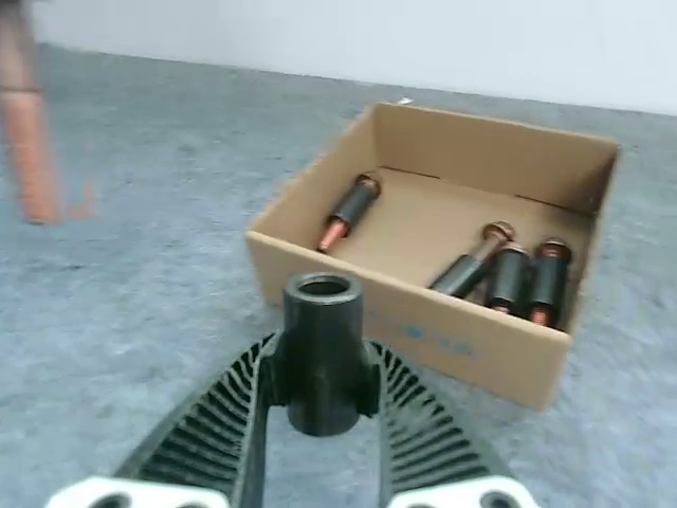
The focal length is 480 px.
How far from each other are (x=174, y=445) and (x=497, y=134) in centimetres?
26.7

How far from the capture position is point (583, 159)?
280 mm

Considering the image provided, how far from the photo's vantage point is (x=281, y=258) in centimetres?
23.1

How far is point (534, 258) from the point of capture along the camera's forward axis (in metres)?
0.263

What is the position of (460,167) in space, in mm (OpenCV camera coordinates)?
(75, -59, 323)

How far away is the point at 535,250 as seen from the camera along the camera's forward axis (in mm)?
282

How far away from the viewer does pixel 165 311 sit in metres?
0.270

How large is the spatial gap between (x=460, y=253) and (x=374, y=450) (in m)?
0.129

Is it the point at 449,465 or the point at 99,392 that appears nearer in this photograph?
the point at 449,465

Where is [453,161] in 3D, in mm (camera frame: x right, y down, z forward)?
(69, -63, 323)

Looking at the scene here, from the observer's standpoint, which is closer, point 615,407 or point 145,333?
point 615,407

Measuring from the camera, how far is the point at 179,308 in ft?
0.889

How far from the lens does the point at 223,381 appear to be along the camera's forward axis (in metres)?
0.101

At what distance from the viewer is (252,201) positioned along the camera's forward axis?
34.0 centimetres

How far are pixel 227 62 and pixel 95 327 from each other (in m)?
0.366

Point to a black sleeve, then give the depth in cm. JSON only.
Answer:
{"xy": [323, 350], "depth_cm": 10.6}

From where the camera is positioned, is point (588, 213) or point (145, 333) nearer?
point (145, 333)

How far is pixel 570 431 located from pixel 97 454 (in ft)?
0.676
